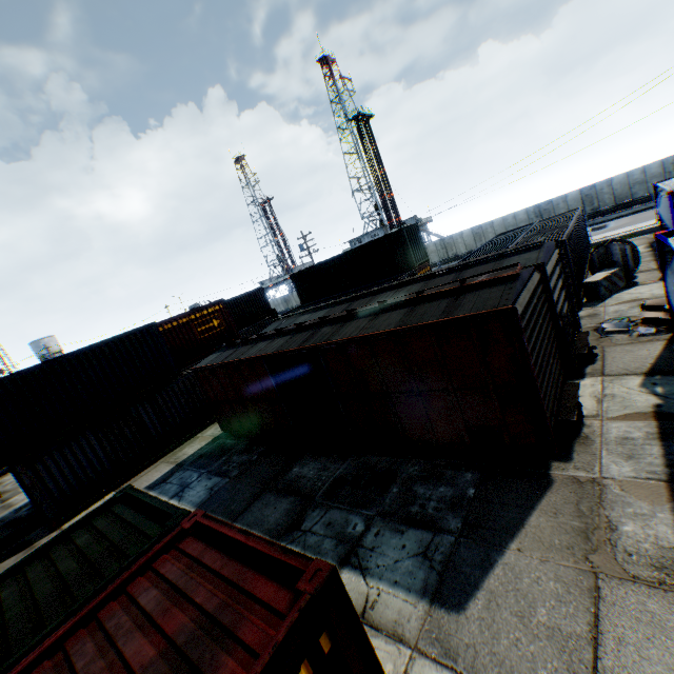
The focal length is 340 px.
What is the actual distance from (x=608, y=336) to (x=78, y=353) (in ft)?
65.2

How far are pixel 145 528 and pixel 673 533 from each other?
768 cm

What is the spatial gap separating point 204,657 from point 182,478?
11.7 meters

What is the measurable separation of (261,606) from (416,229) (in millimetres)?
25012

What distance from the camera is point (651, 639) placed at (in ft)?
13.0

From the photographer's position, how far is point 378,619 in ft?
17.5

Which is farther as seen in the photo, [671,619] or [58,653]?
[671,619]

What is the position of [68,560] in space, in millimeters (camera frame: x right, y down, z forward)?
(-3815, 3185, 4797)

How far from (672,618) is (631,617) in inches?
16.2

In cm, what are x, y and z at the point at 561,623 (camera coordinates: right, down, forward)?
(295, 377, 443)

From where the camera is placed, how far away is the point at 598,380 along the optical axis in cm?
900

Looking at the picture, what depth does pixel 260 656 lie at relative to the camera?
95.0 inches

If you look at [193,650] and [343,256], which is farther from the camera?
[343,256]

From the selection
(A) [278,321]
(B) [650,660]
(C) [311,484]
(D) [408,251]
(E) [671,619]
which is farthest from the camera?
(D) [408,251]

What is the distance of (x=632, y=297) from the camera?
13.2 metres

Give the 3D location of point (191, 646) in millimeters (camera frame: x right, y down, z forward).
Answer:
(-1222, 2589, 2822)

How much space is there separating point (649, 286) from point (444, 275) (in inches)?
360

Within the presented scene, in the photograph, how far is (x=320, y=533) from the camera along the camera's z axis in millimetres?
7555

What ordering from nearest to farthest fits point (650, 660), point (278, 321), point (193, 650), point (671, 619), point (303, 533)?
1. point (193, 650)
2. point (650, 660)
3. point (671, 619)
4. point (303, 533)
5. point (278, 321)

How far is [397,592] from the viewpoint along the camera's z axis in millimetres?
5641

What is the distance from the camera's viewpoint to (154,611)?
10.9ft

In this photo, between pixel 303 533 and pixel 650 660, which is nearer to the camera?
pixel 650 660

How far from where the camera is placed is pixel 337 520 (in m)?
7.73
